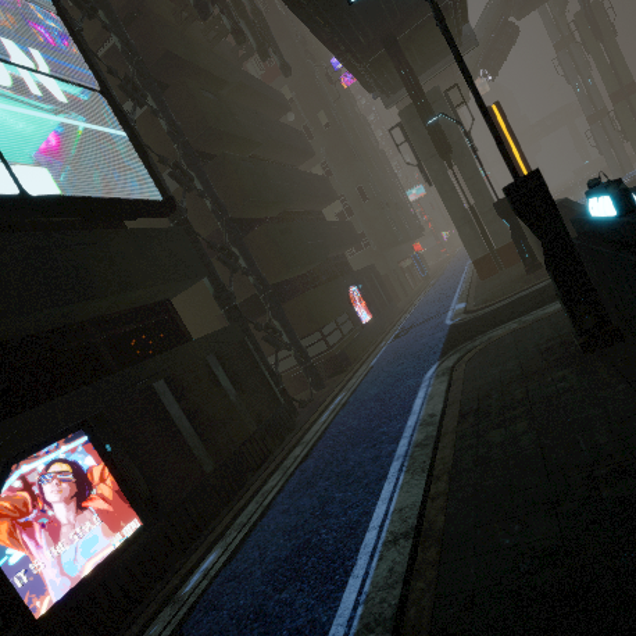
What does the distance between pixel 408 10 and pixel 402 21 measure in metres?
0.57

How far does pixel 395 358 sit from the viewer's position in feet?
49.1

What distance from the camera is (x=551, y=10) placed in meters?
50.7

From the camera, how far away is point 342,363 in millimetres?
17405

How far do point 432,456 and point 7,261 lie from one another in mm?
7812

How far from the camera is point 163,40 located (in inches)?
679

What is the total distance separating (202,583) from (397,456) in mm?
3575

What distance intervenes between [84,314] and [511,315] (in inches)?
418

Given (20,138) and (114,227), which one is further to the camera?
(114,227)

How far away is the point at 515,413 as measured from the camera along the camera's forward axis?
638 cm

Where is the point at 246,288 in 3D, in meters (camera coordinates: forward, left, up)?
(18.18, 2.82, 1.15)

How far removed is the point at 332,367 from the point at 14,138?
38.9ft

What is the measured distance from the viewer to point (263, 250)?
1759 cm

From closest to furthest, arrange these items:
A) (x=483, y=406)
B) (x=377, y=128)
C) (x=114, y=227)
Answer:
(x=483, y=406) < (x=114, y=227) < (x=377, y=128)

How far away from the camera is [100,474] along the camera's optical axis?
751cm

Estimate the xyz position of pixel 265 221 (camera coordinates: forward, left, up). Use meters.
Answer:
(20.77, 2.31, 4.33)

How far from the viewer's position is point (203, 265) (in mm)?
12762

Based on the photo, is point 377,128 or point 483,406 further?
point 377,128

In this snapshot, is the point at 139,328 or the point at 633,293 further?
the point at 139,328

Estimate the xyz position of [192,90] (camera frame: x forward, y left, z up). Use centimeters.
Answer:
(1739, 458, 834)

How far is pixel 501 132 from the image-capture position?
16.2 metres

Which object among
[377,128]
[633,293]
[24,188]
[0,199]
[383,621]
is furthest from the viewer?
[377,128]

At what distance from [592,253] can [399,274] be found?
97.6 feet
